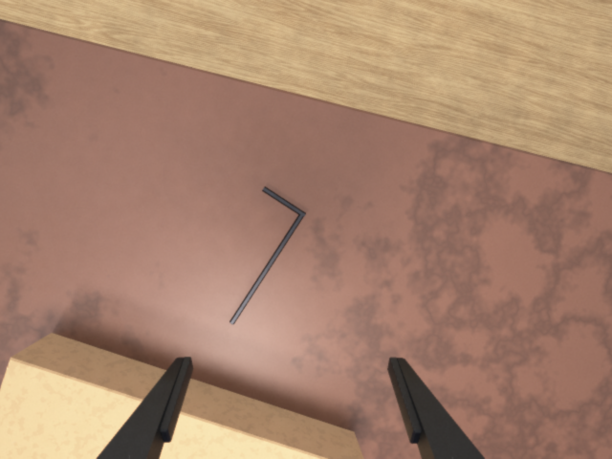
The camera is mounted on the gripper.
Query: does the camera sit more than 5 inches from the spot at pixel (535, 338)
Yes or no?
Result: yes
Query: Distance from camera: which is greater, the spot at pixel (566, 154) or the hex key at pixel (275, 252)?
Result: the spot at pixel (566, 154)
Query: Depth ordering question: the spot at pixel (611, 449) in front of the spot at pixel (337, 10) relative to the camera? Yes or no?
Result: yes
Query: What's the depth of the spot at pixel (72, 103) in this frame?
Result: 7.2 inches
Query: Quick one: the spot at pixel (530, 218) nearer the lens than the spot at pixel (23, 371)? Yes or no?
Result: no
Query: Please determine how far apart the spot at pixel (72, 103) and the hex key at pixel (275, 252) are.
Result: 5.7 inches
Query: Say how far the spot at pixel (23, 371) is from the spot at pixel (535, 338).
Result: 11.8 inches
